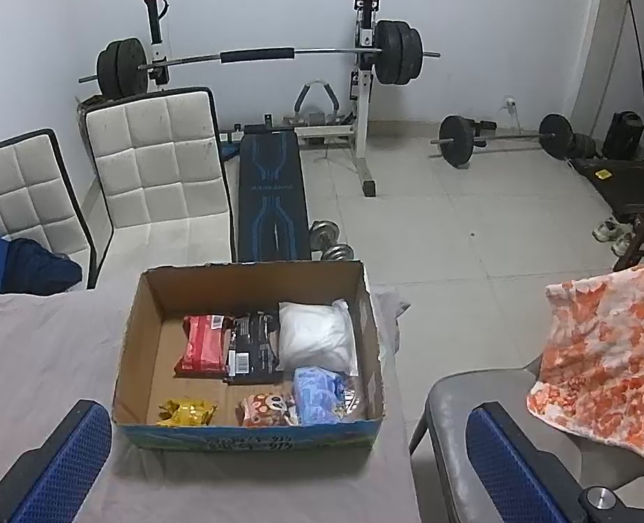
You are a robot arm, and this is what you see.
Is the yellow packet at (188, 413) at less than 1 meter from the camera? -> Yes.
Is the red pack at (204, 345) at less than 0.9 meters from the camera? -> Yes.
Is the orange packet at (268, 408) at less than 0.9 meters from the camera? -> Yes.
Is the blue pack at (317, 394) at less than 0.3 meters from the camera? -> No.
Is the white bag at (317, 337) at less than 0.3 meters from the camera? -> No.
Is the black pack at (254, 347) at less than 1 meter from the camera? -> Yes.
